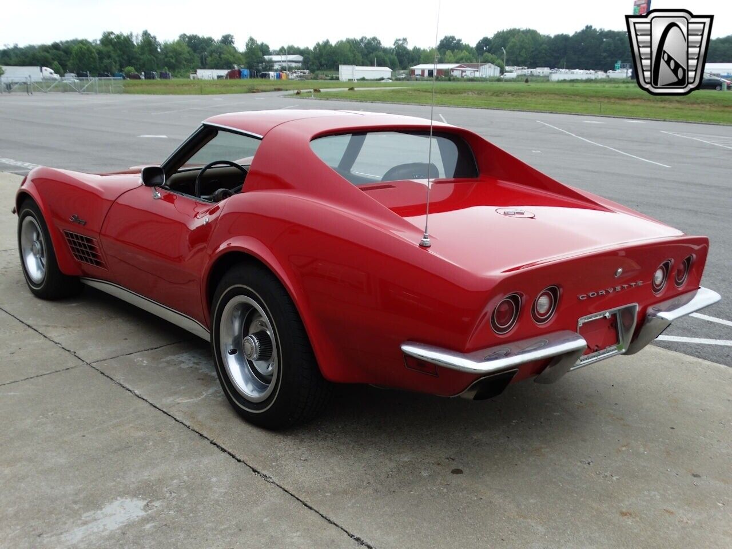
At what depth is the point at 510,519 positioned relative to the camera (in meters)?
2.65

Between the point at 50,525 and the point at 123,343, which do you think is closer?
the point at 50,525

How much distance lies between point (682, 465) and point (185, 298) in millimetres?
2445

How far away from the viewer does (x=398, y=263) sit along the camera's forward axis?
2699 mm

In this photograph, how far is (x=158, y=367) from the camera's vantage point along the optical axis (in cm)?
396

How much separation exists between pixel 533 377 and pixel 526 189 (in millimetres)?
1323

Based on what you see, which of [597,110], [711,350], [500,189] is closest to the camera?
[500,189]

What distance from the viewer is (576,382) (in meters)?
3.98

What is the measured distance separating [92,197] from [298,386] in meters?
2.18

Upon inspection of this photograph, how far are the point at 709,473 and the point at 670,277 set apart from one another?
2.81 feet

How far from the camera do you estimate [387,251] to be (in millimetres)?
2736

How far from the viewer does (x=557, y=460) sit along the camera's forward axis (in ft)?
10.2

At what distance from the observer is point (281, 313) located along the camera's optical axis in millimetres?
3047

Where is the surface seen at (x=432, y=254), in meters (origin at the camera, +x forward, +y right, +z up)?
(2.67, 0.24, 0.07)

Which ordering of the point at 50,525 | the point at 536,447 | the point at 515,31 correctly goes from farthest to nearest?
the point at 515,31
the point at 536,447
the point at 50,525

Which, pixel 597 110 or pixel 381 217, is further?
pixel 597 110

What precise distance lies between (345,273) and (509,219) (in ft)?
2.81

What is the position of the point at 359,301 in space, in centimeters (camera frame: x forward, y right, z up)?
(280, -3, -10)

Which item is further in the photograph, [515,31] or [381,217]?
[515,31]

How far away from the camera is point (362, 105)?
1278 inches

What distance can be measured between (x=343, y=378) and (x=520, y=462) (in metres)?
0.82

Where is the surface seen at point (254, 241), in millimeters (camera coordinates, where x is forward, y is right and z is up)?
(3186, -481, 145)

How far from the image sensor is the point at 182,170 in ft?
13.6
